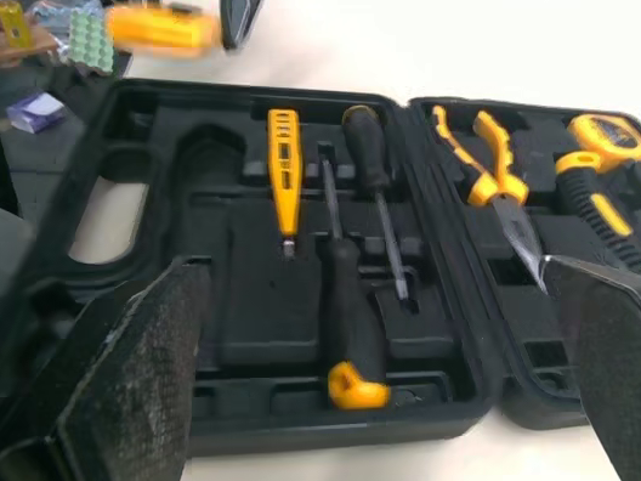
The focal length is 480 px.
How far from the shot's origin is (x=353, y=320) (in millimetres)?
195

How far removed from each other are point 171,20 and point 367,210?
0.126m

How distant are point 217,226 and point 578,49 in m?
0.452

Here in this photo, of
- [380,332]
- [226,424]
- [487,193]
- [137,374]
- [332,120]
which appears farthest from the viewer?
[332,120]

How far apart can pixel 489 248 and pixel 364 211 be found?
2.58 inches

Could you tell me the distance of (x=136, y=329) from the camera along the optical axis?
68 millimetres

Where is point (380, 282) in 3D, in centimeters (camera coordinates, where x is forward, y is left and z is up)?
(22.2, -2.8, -1.9)

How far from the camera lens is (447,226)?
0.237 metres

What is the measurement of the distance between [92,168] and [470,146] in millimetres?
216

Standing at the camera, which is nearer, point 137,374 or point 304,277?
point 137,374

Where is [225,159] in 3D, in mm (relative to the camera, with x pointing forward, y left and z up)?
(279, 55, 47)

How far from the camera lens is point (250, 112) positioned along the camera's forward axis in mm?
300

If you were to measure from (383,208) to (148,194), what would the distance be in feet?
0.384

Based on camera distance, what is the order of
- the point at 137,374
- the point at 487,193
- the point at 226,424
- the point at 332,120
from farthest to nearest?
the point at 332,120 → the point at 487,193 → the point at 226,424 → the point at 137,374

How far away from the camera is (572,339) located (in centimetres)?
8.7

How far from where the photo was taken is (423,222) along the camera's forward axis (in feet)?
0.792

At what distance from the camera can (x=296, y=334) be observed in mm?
195

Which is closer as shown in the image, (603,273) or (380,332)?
(603,273)

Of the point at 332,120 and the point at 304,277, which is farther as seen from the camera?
the point at 332,120

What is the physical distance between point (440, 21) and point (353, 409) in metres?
0.447

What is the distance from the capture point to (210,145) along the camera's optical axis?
286mm

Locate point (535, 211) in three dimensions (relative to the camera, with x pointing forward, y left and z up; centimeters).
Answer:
(27.6, -12.8, 1.7)

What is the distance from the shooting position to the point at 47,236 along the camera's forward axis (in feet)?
0.684
